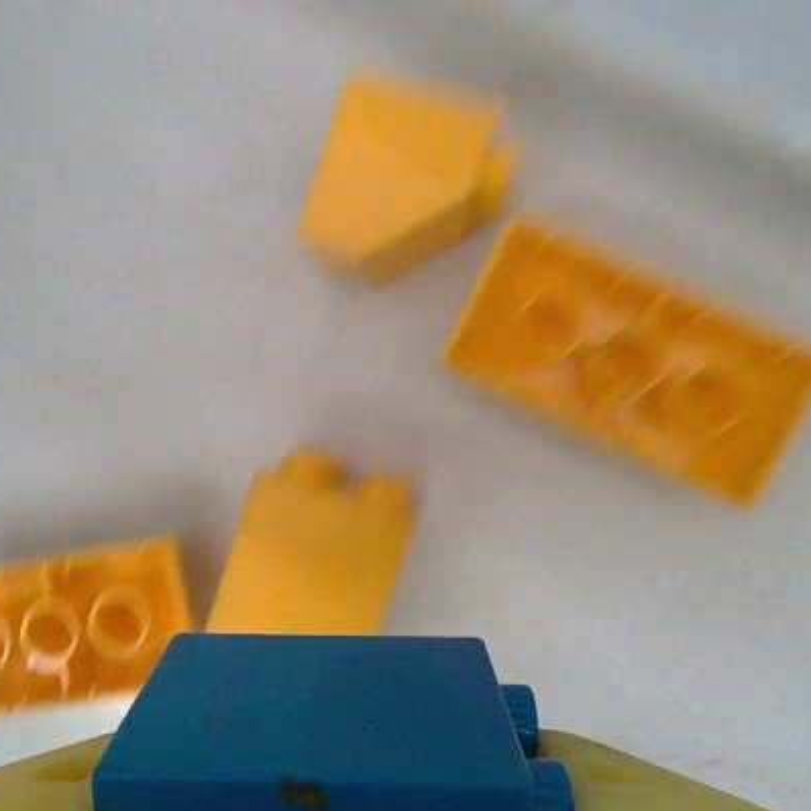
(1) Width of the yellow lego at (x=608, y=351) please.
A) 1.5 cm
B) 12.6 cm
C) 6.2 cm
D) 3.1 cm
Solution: D) 3.1 cm
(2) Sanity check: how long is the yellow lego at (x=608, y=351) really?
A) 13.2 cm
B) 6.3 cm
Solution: B) 6.3 cm
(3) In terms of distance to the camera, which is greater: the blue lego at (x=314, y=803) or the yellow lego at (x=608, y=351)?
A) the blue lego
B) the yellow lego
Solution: B) the yellow lego
